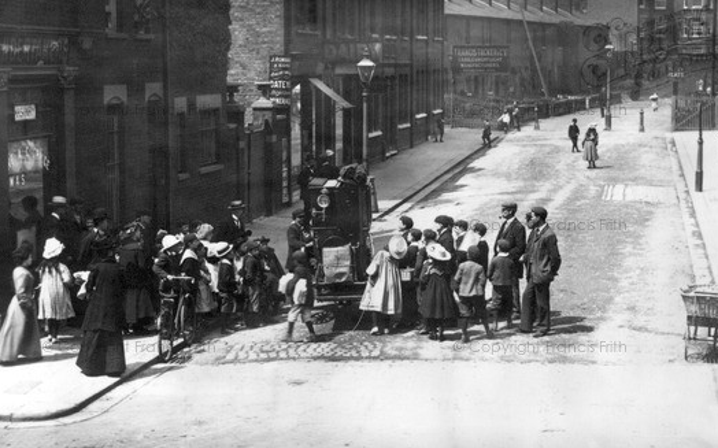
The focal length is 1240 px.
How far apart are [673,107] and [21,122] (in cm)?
4572

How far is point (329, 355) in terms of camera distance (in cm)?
1603

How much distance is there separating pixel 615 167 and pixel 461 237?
26256mm

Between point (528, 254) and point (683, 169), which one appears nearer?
point (528, 254)

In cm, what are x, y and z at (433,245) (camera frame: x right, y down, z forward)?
(102, 30, 1689)

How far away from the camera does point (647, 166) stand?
43.8 m

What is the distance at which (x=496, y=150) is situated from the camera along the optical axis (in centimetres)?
5032

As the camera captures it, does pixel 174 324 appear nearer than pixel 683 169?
Yes

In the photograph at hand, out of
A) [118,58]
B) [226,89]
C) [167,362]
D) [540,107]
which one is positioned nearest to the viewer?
[167,362]

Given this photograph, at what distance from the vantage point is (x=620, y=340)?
1700 centimetres

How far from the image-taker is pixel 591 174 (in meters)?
40.9

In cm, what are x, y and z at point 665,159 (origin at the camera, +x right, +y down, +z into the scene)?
(1135, -239, 4604)

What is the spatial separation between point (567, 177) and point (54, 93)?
23873mm

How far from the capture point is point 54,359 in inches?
620

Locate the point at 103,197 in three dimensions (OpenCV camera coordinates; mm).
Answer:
(-4362, -444, 21198)

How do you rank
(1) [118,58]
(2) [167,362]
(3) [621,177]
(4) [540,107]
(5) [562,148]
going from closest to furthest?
(2) [167,362] → (1) [118,58] → (3) [621,177] → (5) [562,148] → (4) [540,107]

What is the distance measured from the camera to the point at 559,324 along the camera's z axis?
18.1 meters

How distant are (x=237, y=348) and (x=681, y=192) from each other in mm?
22433

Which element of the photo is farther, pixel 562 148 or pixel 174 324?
pixel 562 148

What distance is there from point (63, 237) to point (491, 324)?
248 inches

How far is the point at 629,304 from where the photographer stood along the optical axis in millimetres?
19614

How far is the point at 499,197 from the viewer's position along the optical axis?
34817mm

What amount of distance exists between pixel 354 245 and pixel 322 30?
20.2 meters
